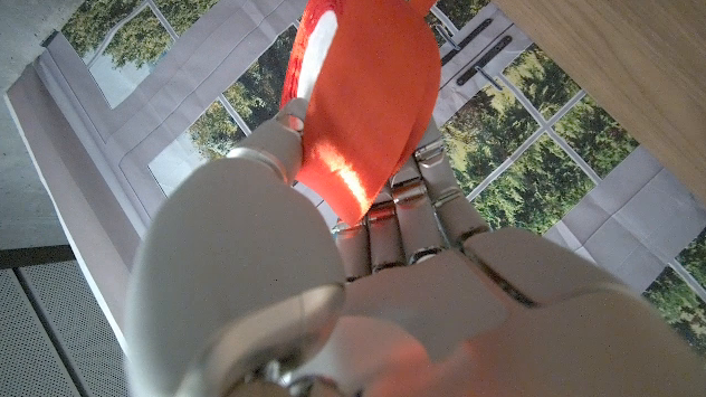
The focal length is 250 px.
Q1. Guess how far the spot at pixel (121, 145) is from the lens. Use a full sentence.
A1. From the look of it, the spot at pixel (121, 145) is 516 mm from the camera.

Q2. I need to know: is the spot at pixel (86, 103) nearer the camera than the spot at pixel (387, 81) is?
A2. No.

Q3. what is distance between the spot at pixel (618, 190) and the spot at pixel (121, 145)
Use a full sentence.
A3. Taking depth into account, the spot at pixel (618, 190) and the spot at pixel (121, 145) are 923 mm apart.

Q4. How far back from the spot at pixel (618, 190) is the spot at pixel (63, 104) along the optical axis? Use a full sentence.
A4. The difference in camera distance, the spot at pixel (63, 104) minus the spot at pixel (618, 190), is 147 mm.

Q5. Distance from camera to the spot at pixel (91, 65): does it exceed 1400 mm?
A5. No.

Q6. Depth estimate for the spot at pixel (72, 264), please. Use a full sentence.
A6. Seen from the camera, the spot at pixel (72, 264) lies at a depth of 1076 mm.

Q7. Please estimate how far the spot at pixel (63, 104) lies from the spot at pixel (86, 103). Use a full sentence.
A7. The direct distance between the spot at pixel (63, 104) and the spot at pixel (86, 103) works out to 66 mm.

